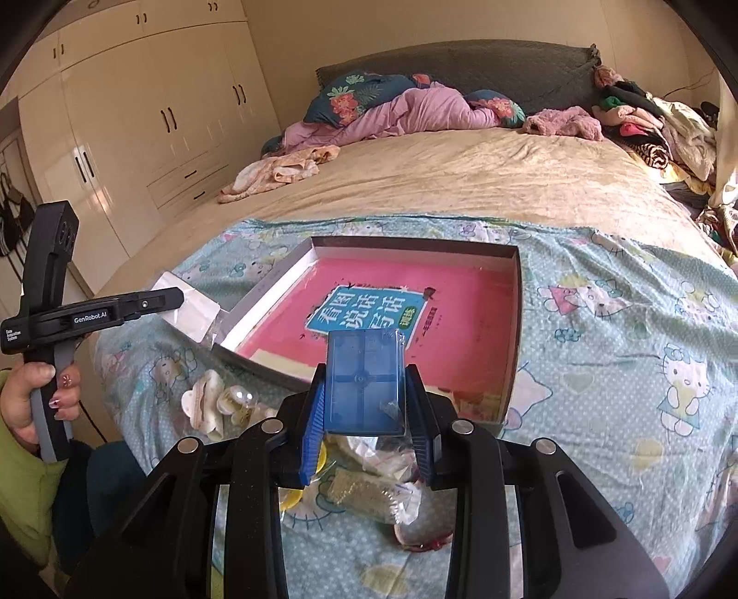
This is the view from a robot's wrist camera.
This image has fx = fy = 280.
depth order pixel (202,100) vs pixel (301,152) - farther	pixel (202,100)
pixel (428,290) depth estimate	325 mm
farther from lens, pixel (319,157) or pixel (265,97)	pixel (265,97)
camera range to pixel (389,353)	107 mm
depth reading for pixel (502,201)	475 mm
